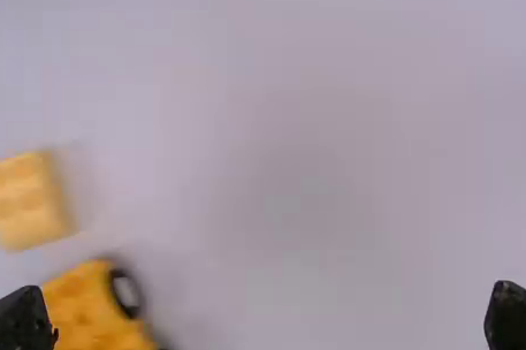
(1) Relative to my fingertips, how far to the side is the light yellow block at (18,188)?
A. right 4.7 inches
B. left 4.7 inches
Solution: B
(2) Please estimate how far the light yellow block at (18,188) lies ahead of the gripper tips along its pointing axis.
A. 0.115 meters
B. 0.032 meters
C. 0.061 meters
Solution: A
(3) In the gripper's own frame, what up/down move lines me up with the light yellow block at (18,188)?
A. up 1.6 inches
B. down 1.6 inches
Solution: B
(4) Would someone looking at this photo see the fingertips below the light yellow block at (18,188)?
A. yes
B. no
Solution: A
